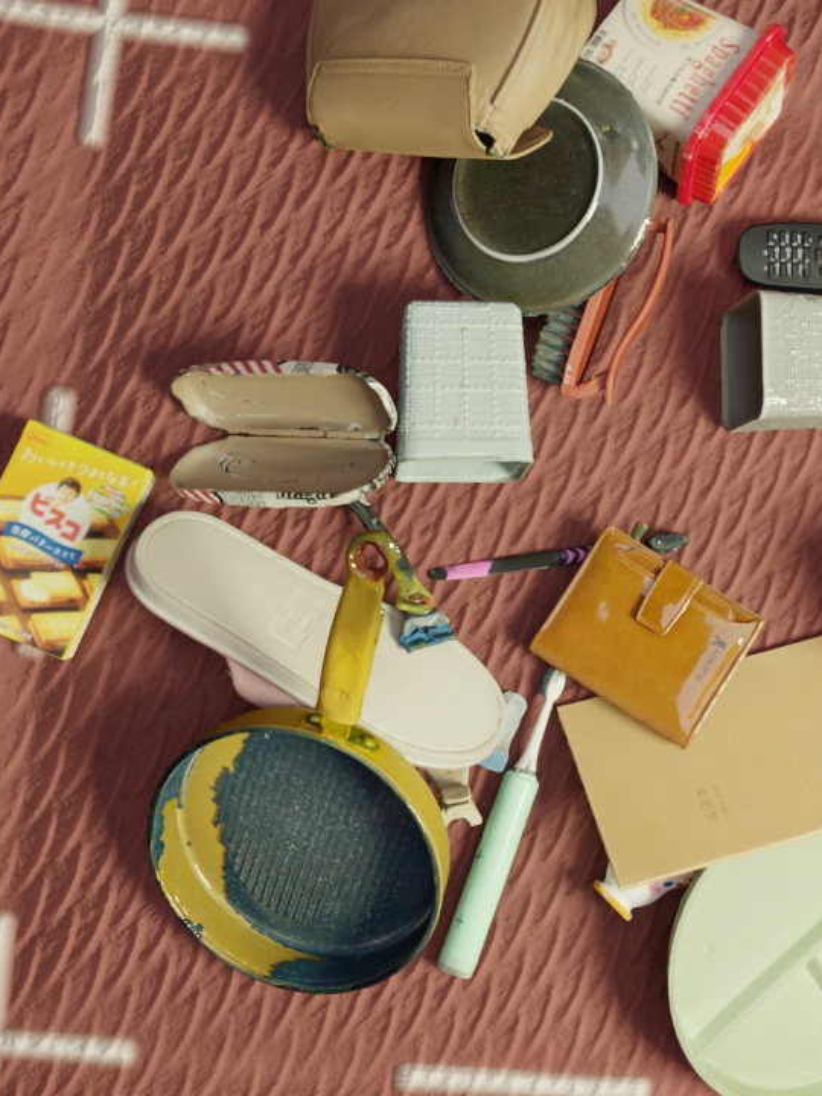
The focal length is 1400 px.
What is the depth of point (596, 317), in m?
0.953
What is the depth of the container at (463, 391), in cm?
95.4
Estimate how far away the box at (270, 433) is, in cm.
91.4
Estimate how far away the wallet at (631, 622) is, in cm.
96.5
